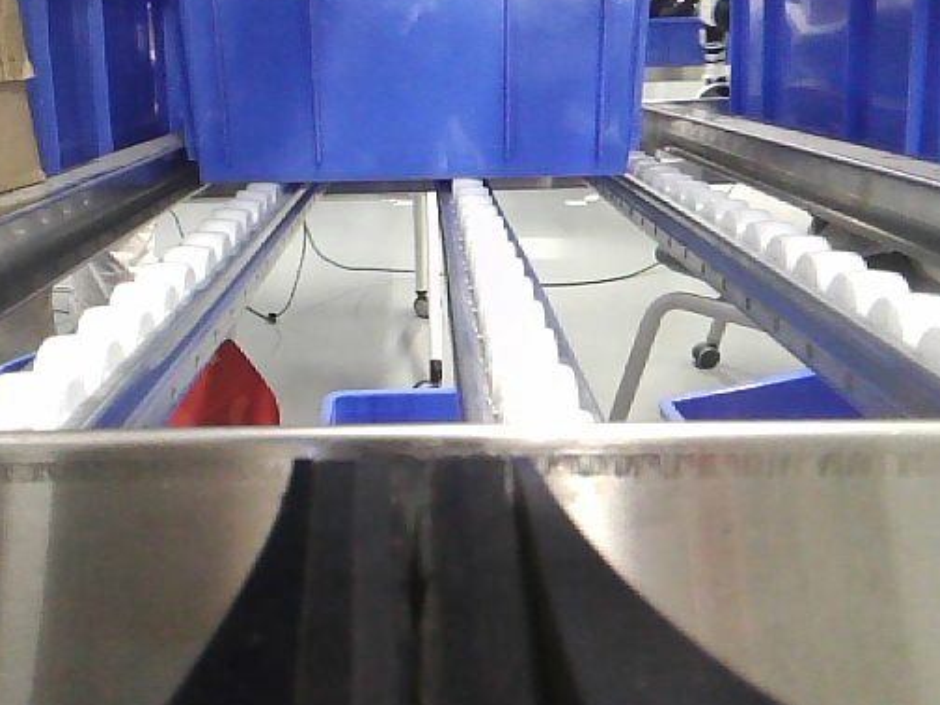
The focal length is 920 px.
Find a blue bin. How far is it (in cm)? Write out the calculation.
Position in the image: (400, 49)
Edges: (186, 57), (643, 46)
Span in pixels = √((643 − 186)² + (57 − 46)²) = 457 px
Actual span ≈ 33.8 cm
Distance = focal length × actual span / span in pixels = 920 × 33.8 / 457 = 68.0 cm
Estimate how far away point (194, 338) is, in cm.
40.8
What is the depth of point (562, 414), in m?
0.281
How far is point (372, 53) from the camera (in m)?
0.677
